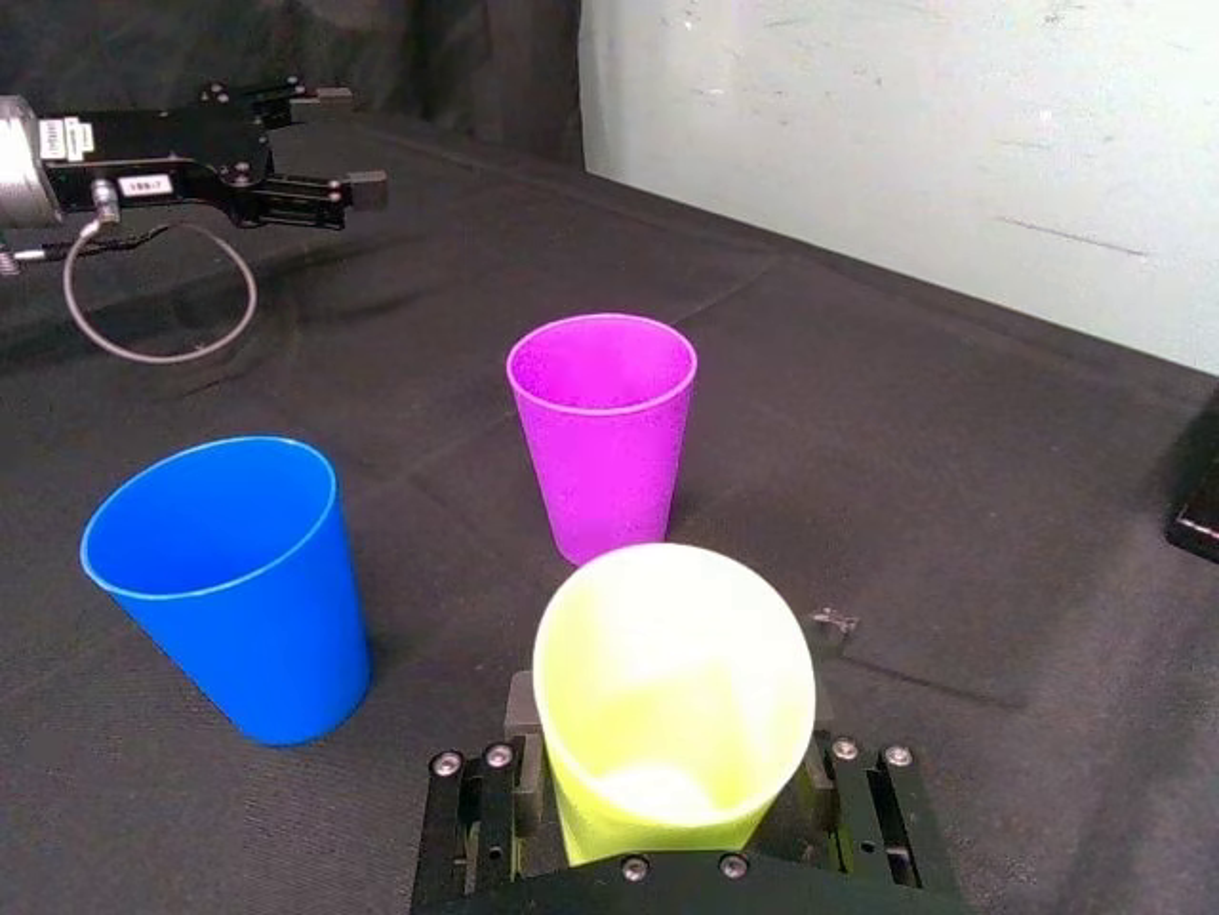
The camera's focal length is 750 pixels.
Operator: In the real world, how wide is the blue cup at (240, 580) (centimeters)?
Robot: about 5.9 centimeters
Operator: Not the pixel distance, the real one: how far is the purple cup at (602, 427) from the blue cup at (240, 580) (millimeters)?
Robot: about 108 millimeters
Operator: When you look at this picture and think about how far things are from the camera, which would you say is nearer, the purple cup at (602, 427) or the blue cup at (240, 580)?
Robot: the blue cup
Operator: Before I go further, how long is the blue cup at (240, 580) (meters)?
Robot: about 0.090 meters
